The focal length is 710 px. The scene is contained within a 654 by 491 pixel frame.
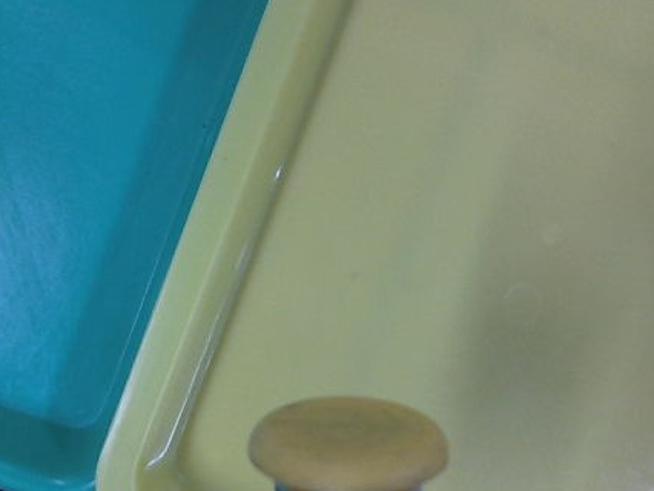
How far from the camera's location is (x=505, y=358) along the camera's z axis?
0.922 feet

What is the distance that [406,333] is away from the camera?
0.276 m

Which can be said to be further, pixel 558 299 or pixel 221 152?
pixel 558 299

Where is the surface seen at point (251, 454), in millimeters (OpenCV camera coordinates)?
(-16, 45, 151)

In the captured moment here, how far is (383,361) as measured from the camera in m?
0.276

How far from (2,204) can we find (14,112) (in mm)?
34

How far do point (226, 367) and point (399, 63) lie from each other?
132mm

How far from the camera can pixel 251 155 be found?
0.241 metres

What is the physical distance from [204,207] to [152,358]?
0.180ft

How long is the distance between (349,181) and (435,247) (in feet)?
0.136

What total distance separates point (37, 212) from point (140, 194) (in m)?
0.039

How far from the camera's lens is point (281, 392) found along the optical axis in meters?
0.273

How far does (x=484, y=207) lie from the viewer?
0.277 metres

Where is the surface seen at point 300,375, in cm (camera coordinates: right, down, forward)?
(-1.0, 5.0, 27.3)

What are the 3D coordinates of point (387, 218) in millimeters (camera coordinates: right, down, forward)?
(23, -10, 273)

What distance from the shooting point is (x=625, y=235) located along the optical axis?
0.284 metres

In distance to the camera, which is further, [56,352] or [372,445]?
[56,352]

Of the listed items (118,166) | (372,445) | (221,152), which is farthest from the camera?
(118,166)

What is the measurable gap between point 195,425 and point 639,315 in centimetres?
17.9

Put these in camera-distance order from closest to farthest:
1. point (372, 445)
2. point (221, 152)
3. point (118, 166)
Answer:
point (372, 445)
point (221, 152)
point (118, 166)

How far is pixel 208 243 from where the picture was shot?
0.792ft

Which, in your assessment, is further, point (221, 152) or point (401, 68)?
point (401, 68)

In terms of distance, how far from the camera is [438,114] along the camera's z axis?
0.274 metres
